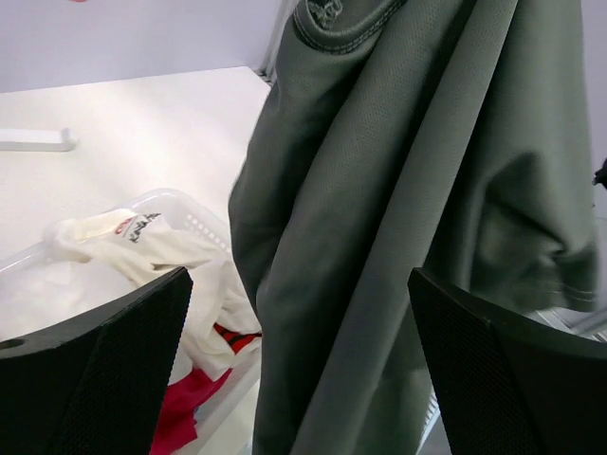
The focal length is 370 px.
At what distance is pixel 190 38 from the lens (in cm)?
82.2

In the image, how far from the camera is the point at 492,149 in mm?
164

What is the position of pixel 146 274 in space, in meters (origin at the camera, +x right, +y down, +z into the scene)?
(-0.166, 0.046, 0.386)

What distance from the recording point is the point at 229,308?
41.3cm

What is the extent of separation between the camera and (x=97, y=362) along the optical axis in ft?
0.274

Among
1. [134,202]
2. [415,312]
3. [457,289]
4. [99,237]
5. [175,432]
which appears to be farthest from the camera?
[134,202]

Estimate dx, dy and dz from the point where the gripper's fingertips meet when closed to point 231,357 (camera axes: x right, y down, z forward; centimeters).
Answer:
(-7.2, 11.0, 22.5)

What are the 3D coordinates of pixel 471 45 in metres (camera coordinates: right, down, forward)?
(0.062, -0.069, 0.136)

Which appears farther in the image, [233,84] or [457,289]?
[233,84]

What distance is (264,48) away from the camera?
1.017 m

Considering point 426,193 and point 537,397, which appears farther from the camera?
point 426,193

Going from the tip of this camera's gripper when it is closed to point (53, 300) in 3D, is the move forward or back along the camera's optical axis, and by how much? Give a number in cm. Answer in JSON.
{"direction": "forward", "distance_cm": 15.3}

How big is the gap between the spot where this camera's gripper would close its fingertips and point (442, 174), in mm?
72

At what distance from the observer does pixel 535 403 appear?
0.071 metres

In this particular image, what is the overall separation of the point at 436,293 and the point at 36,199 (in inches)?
23.61

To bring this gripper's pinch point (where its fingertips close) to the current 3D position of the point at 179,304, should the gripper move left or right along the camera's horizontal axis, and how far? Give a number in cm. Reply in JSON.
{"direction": "left", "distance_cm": 4.5}

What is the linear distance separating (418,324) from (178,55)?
88.1 cm

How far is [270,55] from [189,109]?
14.39 inches

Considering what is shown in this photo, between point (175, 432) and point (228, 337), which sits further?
point (228, 337)

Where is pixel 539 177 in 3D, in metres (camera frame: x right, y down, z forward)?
(0.106, -0.024, 0.166)

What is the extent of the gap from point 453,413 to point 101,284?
12.21 inches

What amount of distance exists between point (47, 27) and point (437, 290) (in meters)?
0.769

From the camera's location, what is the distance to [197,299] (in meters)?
0.378

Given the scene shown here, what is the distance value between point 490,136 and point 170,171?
601mm

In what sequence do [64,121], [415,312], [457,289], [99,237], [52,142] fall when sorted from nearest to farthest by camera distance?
[457,289]
[415,312]
[99,237]
[52,142]
[64,121]

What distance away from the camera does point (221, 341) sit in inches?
14.88

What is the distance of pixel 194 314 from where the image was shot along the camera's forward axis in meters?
0.372
